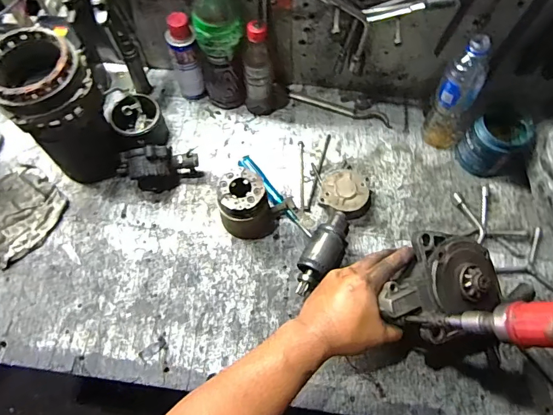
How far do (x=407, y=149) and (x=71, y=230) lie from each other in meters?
0.61

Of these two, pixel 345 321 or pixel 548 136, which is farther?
pixel 548 136

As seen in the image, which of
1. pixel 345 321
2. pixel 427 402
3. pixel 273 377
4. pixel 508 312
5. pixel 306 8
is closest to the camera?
pixel 508 312

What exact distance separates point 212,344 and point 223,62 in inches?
18.01

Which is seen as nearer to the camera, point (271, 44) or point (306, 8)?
point (306, 8)

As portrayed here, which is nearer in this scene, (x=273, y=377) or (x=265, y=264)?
(x=273, y=377)

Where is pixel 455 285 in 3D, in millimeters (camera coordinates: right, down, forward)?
(206, 90, 483)

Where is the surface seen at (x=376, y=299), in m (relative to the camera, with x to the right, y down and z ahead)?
(0.117, 0.108, 0.493)

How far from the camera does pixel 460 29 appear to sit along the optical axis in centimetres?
66.4

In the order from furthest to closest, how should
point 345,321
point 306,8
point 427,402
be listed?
point 306,8 → point 427,402 → point 345,321

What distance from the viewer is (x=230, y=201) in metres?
0.61

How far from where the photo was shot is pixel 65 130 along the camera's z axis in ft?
2.00

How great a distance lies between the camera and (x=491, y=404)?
60.5cm

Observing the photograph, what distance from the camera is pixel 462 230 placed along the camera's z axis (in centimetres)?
71.8

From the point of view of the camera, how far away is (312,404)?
59.9 cm

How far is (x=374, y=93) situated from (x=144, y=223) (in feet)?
1.65

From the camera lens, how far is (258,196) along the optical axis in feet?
2.03

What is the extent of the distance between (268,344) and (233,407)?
3.33 inches

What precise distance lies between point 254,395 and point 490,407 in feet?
1.27

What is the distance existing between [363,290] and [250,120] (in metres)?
0.44

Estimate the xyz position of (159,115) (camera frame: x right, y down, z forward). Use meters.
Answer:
(-0.210, -0.164, 0.751)

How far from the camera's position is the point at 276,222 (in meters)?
0.72

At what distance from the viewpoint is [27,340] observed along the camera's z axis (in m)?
0.63
